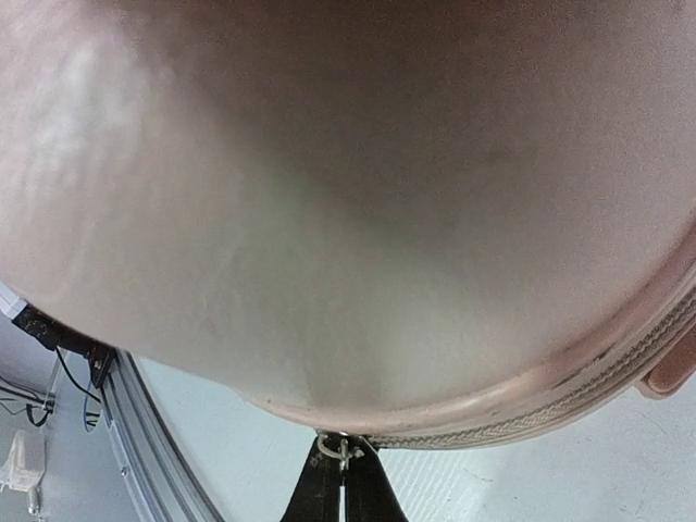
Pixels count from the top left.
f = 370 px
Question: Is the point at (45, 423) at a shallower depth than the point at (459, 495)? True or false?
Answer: False.

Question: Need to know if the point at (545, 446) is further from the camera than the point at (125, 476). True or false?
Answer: False.

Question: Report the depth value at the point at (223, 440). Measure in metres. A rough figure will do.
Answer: That's 0.27 m.

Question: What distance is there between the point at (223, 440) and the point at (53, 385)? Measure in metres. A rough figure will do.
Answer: About 0.68 m, straight-line.

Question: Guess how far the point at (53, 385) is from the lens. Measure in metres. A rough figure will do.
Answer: About 0.64 m.

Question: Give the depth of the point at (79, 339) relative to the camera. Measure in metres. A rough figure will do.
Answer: I'd say 0.49 m.

